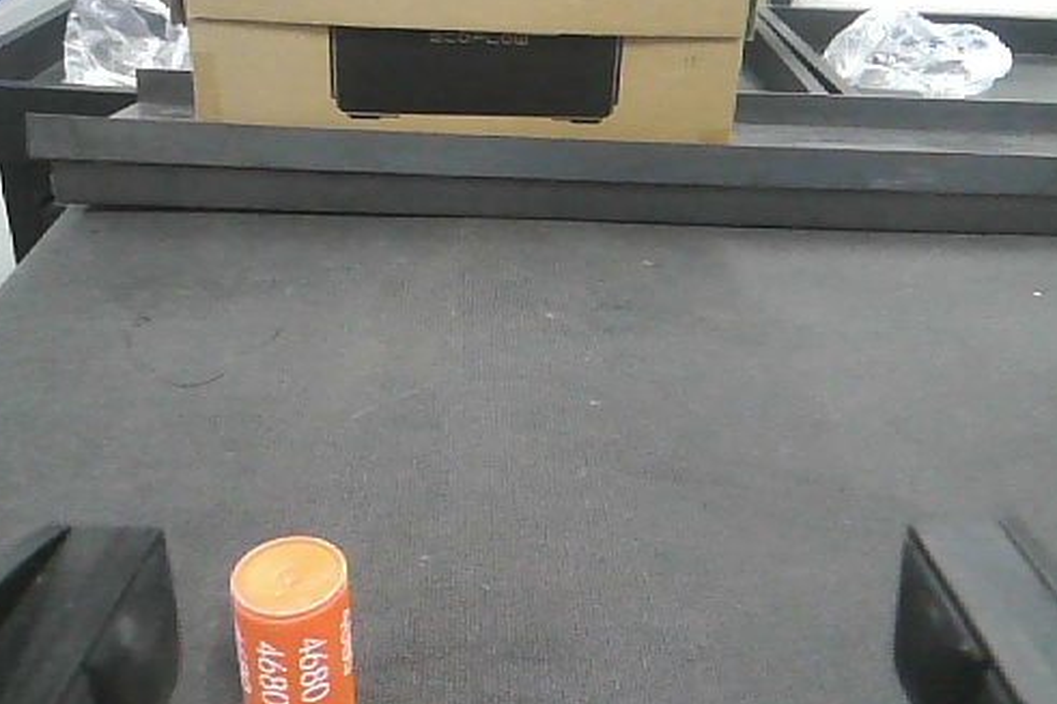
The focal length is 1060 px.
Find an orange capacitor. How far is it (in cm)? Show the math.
Pixel: (289, 588)
Opposite edges: (237, 652), (350, 641)
Size in the image = sqrt((350 - 237)^2 + (652 - 641)^2) = 114 px
Real size ≈ 4.4 cm
Distance from the camera = focal length * real size / size in the image = 1060 * 4.4 / 114 = 40.9 cm
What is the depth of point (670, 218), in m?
0.932
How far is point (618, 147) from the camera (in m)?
0.893
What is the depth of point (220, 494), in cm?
58.4
